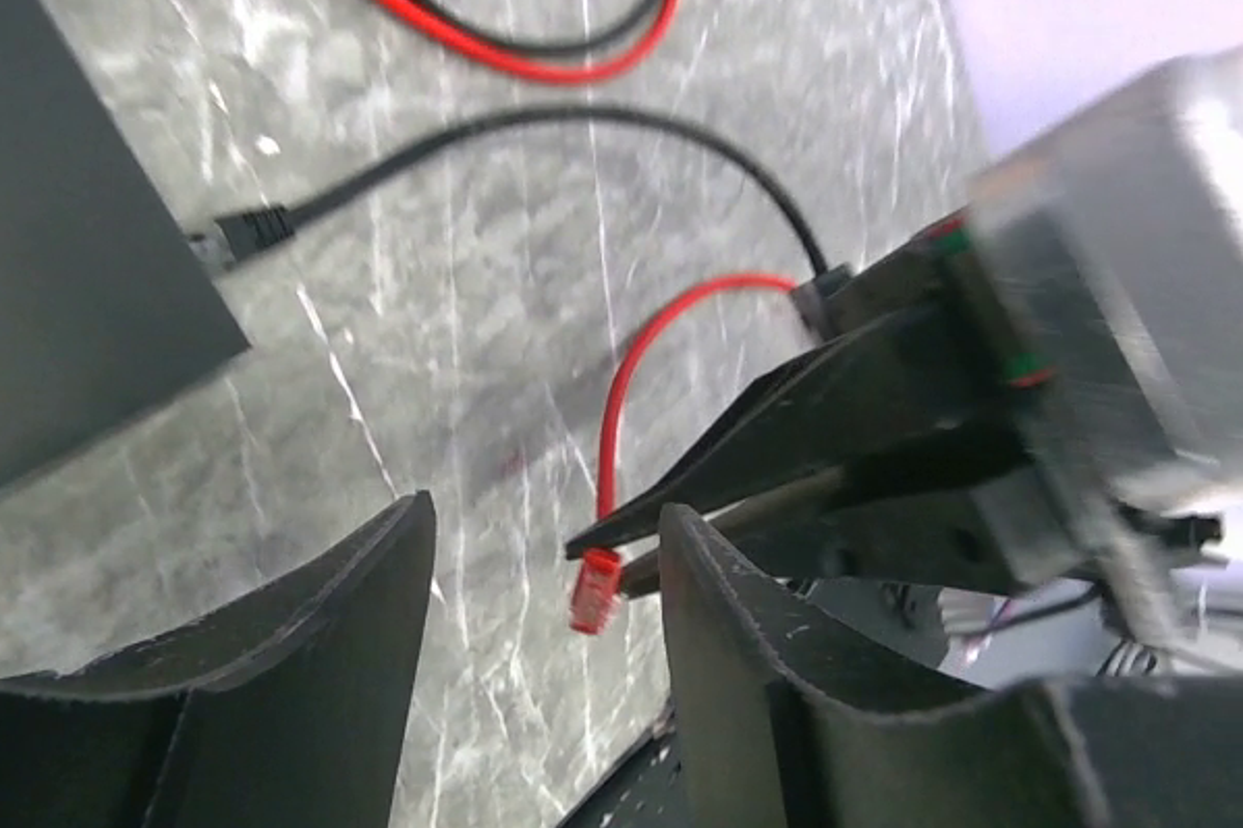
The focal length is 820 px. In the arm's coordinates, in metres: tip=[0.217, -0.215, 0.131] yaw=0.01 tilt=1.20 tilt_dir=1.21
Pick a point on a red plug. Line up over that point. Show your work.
Red plug: pixel (600, 573)
Where the gripper would land: (277, 532)
Offset right in the picture ≈ 0.045 m
Offset up in the picture ≈ -0.010 m
Picture right, in the arm's axes = (cos(yaw), sin(yaw)) = (cos(0.01), sin(0.01)) = (1.000, 0.010)
Picture up, in the arm's axes = (-sin(yaw), cos(yaw)) = (-0.010, 1.000)
Move = offset right · picture right + offset up · picture up = 0.045 · (1.000, 0.010) + (-0.010) · (-0.010, 1.000) = (0.045, -0.010) m
Target = tip + move = (0.217, -0.215) + (0.045, -0.010) = (0.262, -0.225) m
Distance to move = √(0.045² + (-0.010)²) = 0.046 m
Already lined up (within 0.02 m)? 0.046 ≥ 0.02, so no
